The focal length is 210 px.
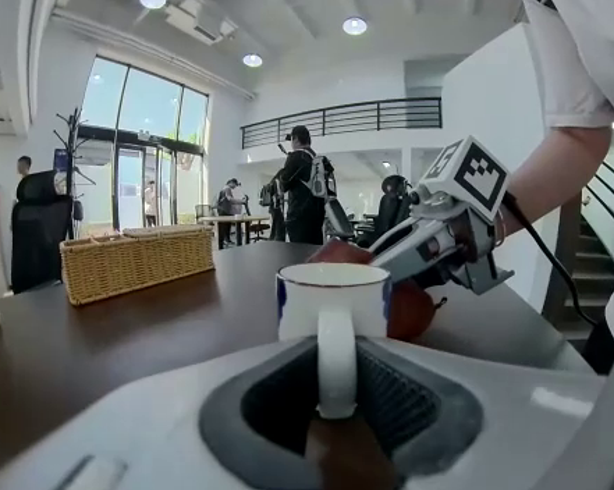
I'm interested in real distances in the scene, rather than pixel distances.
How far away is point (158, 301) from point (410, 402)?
0.364 meters

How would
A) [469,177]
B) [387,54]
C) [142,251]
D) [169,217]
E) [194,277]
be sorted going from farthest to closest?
[169,217], [387,54], [194,277], [142,251], [469,177]

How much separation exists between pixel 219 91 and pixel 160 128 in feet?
6.842

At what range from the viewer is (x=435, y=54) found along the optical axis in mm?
3106

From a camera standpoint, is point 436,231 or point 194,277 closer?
point 436,231

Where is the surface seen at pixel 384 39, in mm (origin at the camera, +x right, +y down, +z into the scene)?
(1760, -4976, 3505)

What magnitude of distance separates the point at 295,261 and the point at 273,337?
344 mm

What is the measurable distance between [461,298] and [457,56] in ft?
18.361

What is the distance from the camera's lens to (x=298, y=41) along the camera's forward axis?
4145 mm

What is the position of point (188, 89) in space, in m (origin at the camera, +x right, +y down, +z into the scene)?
(-3.413, -4.231, 4.627)

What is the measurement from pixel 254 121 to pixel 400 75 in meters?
4.421

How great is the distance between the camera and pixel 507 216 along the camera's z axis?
17.3 cm

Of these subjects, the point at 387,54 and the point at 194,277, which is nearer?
the point at 194,277

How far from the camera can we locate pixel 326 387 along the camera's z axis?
9.5cm

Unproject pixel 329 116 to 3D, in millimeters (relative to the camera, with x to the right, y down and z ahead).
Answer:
(516, -3295, 4764)

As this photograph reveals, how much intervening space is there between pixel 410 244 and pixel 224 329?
0.228 meters

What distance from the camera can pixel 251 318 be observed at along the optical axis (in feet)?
0.875

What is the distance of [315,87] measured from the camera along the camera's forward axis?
4762mm

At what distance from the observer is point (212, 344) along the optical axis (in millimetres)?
209

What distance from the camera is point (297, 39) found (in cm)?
409.5

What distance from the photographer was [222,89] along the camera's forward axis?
17.018 feet

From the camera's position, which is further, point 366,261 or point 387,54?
point 387,54

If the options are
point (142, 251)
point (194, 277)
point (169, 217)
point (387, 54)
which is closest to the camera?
point (142, 251)
